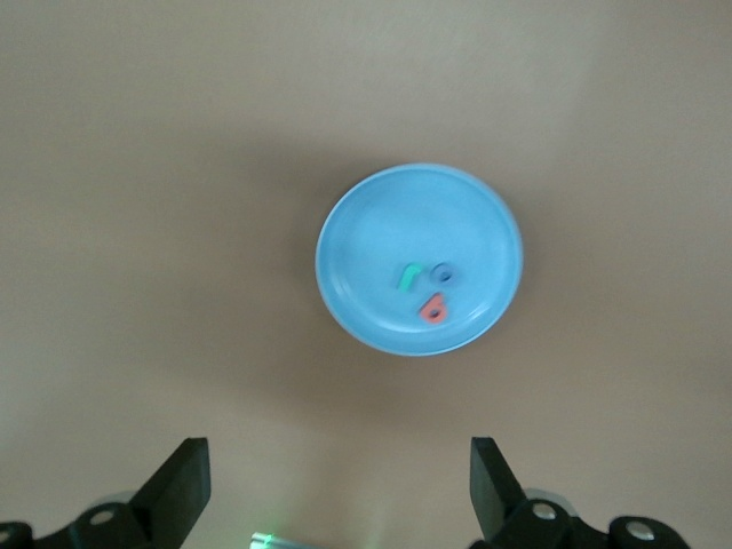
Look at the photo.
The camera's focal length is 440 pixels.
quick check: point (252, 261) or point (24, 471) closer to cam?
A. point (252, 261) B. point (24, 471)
A

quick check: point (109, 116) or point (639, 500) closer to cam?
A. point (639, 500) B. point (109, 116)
B

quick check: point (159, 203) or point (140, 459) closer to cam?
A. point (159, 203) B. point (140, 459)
A

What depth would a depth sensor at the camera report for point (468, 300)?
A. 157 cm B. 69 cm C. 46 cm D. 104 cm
C

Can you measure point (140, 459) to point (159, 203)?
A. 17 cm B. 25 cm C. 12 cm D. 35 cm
D

